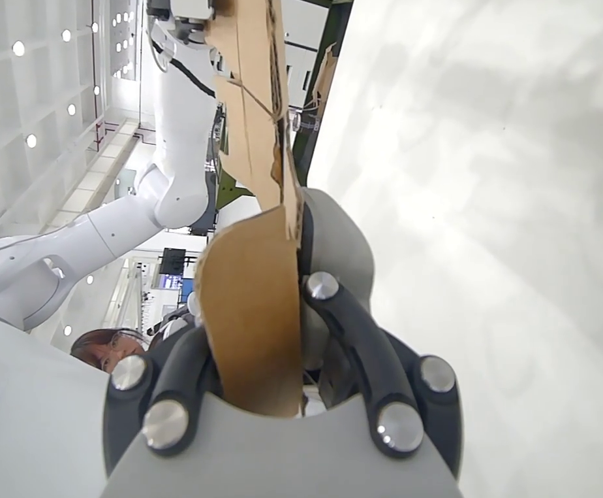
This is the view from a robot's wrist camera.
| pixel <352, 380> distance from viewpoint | 3.2 in |
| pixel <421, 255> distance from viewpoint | 14.5 in |
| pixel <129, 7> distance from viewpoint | 209.2 in |
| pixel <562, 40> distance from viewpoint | 8.0 in |
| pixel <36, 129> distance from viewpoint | 190.2 in |
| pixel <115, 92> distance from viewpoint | 236.1 in |
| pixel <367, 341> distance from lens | 3.2 in |
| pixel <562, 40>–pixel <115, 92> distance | 306.2 in |
